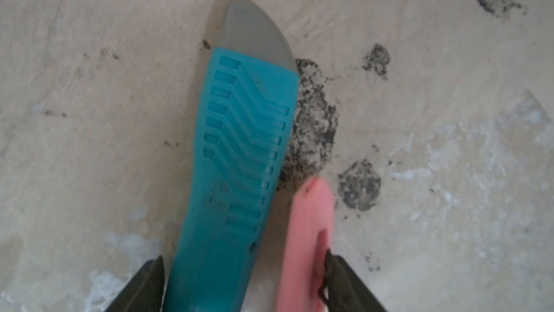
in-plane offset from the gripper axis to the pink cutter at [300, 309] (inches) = right by 0.8, down by 0.1
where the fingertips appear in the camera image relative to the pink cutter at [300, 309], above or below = above
